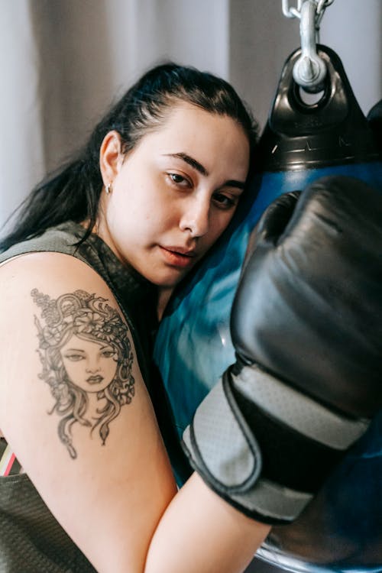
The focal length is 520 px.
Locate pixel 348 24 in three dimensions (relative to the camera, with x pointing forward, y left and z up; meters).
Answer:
(1.29, -0.39, 0.65)

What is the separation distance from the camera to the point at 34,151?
1.21 m

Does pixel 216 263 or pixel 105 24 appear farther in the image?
pixel 105 24

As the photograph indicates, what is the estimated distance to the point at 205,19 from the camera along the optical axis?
4.15 feet

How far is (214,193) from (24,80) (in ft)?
2.06

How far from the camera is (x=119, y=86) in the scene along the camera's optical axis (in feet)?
4.10

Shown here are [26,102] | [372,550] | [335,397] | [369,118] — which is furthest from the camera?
[26,102]

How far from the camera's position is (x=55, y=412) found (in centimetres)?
57

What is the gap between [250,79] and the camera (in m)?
1.32

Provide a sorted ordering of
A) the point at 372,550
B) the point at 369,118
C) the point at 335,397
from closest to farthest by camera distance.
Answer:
1. the point at 335,397
2. the point at 372,550
3. the point at 369,118

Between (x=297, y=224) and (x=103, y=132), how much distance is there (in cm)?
59

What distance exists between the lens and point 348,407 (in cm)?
51

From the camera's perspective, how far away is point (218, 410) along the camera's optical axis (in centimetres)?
55

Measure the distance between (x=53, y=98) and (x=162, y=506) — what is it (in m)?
0.98

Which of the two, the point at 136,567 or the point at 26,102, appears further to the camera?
the point at 26,102

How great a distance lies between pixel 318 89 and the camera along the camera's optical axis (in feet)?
2.19

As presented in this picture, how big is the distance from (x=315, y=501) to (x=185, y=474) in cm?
18

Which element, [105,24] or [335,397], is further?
[105,24]

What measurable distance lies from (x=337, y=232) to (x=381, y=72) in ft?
3.25

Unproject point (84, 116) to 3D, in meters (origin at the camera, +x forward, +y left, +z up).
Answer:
(1.26, 0.26, 0.41)

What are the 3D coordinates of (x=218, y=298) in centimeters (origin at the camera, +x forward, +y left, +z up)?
(66, -4, -1)

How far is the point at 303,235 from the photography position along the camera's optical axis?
0.53m

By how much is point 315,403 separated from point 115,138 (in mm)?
602
